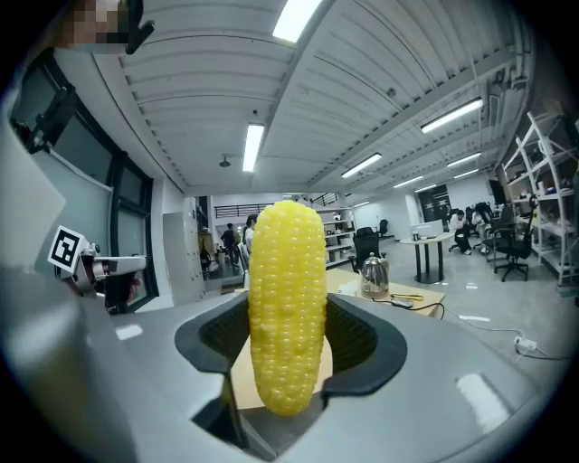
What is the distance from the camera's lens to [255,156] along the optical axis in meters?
2.02

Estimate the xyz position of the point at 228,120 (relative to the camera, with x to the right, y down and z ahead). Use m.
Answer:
(-0.863, -1.434, 1.539)

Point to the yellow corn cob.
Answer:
[286,307]

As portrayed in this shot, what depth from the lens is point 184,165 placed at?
2.24m

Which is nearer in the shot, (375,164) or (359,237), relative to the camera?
(359,237)

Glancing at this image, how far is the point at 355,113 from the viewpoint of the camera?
1.66m

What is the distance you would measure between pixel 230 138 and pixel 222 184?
1790 millimetres

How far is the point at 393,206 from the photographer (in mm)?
4352

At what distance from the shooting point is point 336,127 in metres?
1.98

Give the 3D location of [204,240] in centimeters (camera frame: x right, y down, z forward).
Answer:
(-240.3, 46.6, 341.0)

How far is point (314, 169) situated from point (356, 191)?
223.8cm

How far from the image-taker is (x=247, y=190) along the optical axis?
368.2 centimetres

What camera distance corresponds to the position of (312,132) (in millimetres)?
2089

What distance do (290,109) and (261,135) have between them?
0.58 meters

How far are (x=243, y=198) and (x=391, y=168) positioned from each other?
16.796ft

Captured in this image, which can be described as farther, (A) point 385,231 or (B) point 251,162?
(A) point 385,231

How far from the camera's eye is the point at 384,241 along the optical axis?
469.1 cm

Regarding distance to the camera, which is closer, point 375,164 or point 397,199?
point 375,164
